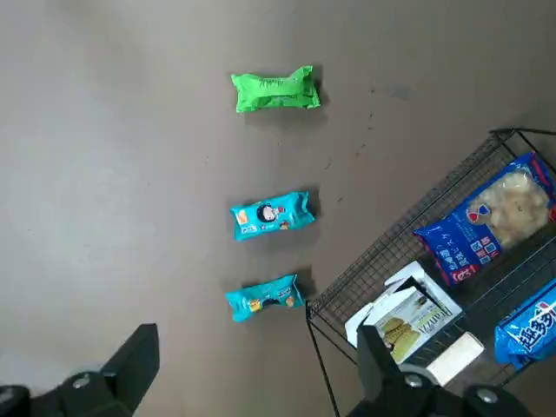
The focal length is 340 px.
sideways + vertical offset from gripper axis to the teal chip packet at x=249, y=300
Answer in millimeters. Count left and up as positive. 39, -129
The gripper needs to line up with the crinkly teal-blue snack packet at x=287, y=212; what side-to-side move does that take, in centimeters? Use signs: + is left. -1.9
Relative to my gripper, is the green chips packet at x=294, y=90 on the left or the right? right
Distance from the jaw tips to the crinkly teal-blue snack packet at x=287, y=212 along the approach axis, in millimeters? 356
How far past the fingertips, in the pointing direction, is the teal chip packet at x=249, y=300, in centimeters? 35.9
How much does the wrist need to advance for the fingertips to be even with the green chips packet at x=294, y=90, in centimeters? 33.6
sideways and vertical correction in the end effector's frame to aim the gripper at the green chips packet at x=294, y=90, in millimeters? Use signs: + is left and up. -28, 183
